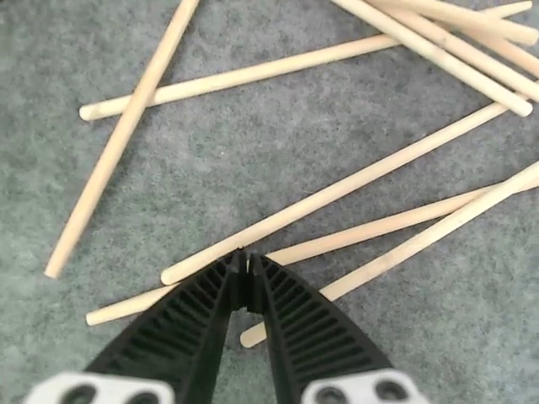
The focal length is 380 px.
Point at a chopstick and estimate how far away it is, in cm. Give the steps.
Pixel: (354, 186)
Edge pixels: (162, 279), (503, 106)
Size in the image = √((503 - 162)² + (279 - 106)²) = 382 px
Actual size ≈ 15.3 cm
Depth = focal length · actual size / size in the image = 380 · 15.3 / 382 = 15.2 cm
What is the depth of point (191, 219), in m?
0.14
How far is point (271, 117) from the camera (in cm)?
15.1
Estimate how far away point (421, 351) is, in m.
0.15
